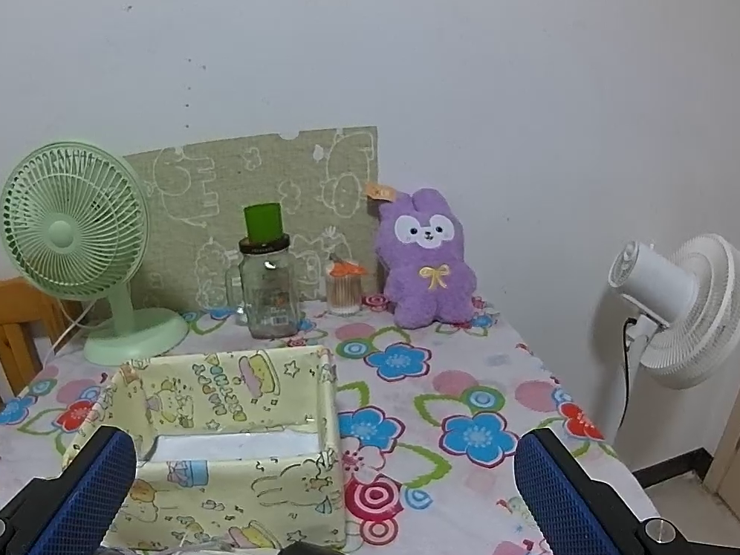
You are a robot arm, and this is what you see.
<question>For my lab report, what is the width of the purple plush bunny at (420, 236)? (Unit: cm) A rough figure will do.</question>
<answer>approx. 12 centimeters</answer>
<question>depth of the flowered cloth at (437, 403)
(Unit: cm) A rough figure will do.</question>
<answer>approx. 47 centimeters</answer>
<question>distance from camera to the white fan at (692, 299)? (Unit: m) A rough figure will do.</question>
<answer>approx. 0.59 meters</answer>
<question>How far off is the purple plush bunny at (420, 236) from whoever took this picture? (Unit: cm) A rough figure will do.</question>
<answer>approx. 65 centimeters</answer>
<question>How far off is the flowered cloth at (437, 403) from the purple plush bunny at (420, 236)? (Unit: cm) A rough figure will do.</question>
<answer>approx. 27 centimeters</answer>
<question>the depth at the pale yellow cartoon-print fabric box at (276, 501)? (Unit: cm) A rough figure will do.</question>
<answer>approx. 28 centimeters</answer>
